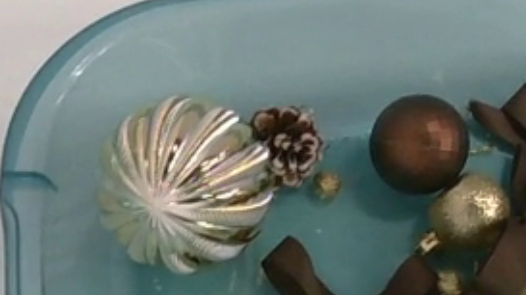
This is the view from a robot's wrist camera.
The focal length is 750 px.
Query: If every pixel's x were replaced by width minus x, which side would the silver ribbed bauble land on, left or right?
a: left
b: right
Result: b: right
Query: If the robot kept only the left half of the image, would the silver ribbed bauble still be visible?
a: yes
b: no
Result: a: yes
